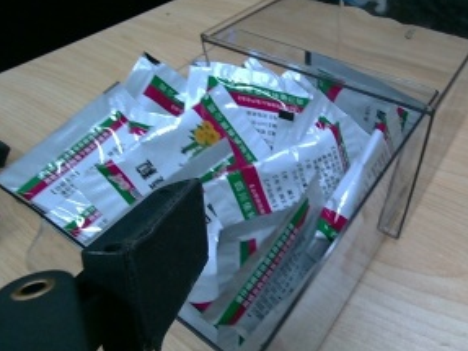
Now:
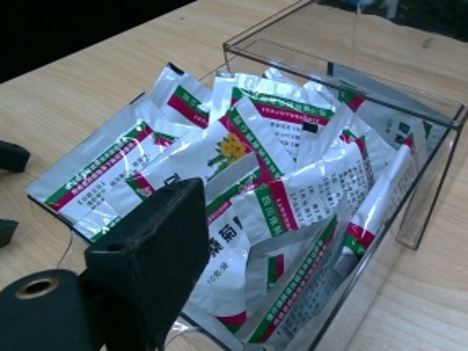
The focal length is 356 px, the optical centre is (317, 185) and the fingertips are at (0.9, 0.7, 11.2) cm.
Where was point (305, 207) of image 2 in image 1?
[279, 192]
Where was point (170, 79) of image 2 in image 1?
[146, 69]
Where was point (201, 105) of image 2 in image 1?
[178, 95]
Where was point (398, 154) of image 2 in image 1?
[371, 139]
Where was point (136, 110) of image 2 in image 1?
[110, 99]
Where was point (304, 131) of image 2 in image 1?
[280, 119]
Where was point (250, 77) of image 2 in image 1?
[226, 66]
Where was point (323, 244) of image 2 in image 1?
[294, 227]
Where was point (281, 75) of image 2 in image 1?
[260, 66]
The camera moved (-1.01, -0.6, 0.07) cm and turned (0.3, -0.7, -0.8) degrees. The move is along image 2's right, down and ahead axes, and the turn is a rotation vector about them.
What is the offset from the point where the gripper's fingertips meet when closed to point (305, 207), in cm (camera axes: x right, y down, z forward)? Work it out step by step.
Match in image 1: (279, 192)
Lens distortion: small
Corrected for the turn = (279, 192) rotated by (-0.3, 0.7, 0.8) degrees = (283, 193)
Shift in x = 283 - 305 = -22 px
Pixels from centre = 283 - 317 = -34 px
Depth = (focal length * move right - pixels from centre * move ahead) / shift = (356 * (-1.01) - (-34) * 0.07) / (-22) = (-359.56 - (-2.38)) / (-22) = -357.18 / (-22) = 16.2 cm
Right of the camera = (x - centre x) * depth / focal length = (305 - 317) * 16.2 / 356 = -0.5 cm
Down from the camera = (y - centre y) * depth / focal length = (207 - 185) * 16.2 / 356 = 1.0 cm
Offset = (right, down, depth) - fingertips = (-0.5, 1.0, 16.2) - (0.9, 0.7, 11.2) = (-1.4, 0.3, 5.0) cm
Is that point where the fingertips would close? no
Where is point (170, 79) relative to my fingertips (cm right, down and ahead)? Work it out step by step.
Match in image 1: (146, 69)
Lens distortion: small
Corrected for the turn = (146, 69) rotated by (-0.3, 0.7, 0.8) degrees = (153, 69)
Shift in x = 153 - 170 = -17 px
Pixels from centre = 153 - 317 = -164 px
Depth = (focal length * move right - pixels from centre * move ahead) / shift = (356 * (-1.01) - (-164) * 0.07) / (-17) = (-359.56 - (-11.48)) / (-17) = -348.08 / (-17) = 20.5 cm
Right of the camera = (x - centre x) * depth / focal length = (170 - 317) * 20.5 / 356 = -8.5 cm
Down from the camera = (y - centre y) * depth / focal length = (79 - 185) * 20.5 / 356 = -6.1 cm
Offset = (right, down, depth) - fingertips = (-8.5, -6.1, 20.5) - (0.9, 0.7, 11.2) = (-9.4, -6.8, 9.3) cm
Is that point where the fingertips would close? no
